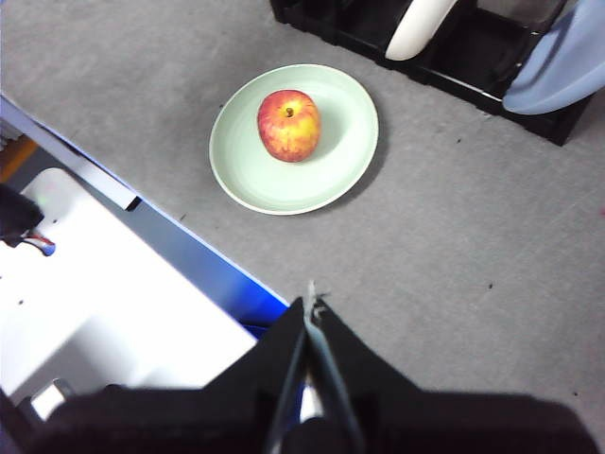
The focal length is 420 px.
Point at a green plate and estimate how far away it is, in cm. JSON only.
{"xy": [269, 184], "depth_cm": 49.5}
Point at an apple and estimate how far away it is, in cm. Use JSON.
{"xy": [288, 120], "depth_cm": 44.6}
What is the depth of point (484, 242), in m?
0.43
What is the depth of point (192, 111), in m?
0.56
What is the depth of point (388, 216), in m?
0.46
